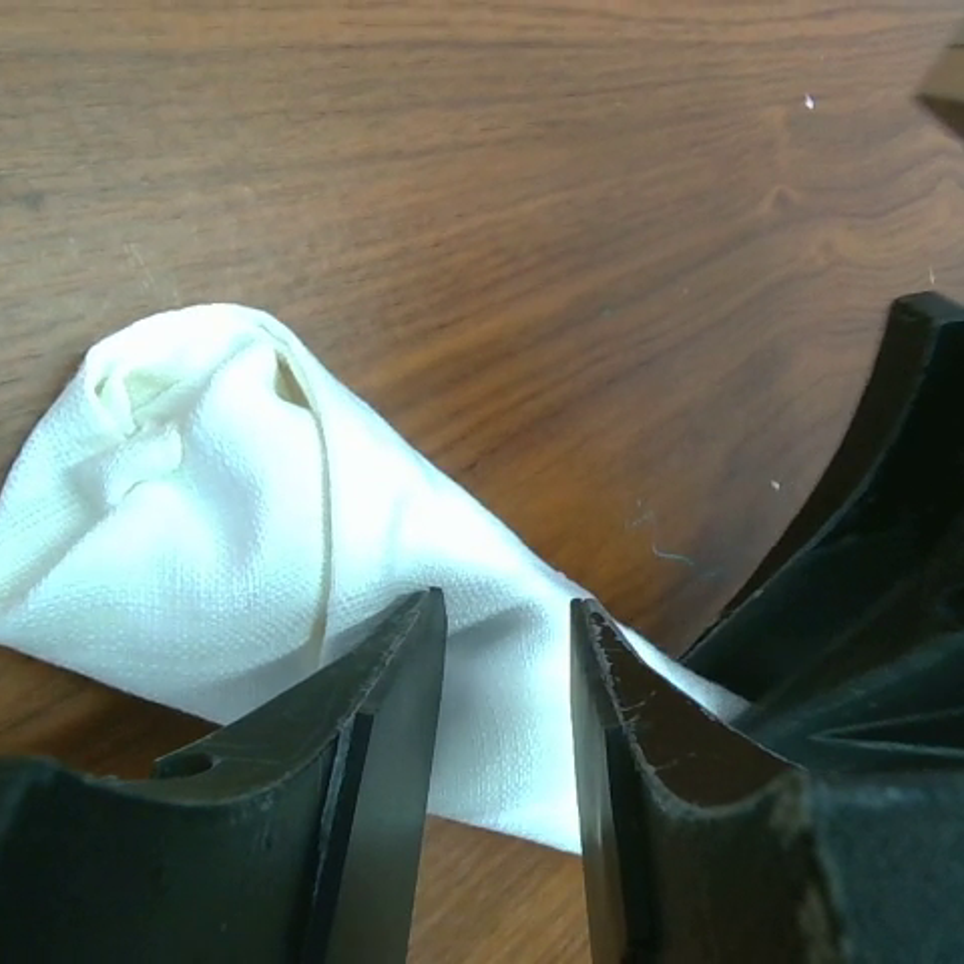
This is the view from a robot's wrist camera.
<question>how far is the thin creased white cloth napkin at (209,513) away from the gripper tips
In inches, please. Number only.</question>
<answer>2.2</answer>
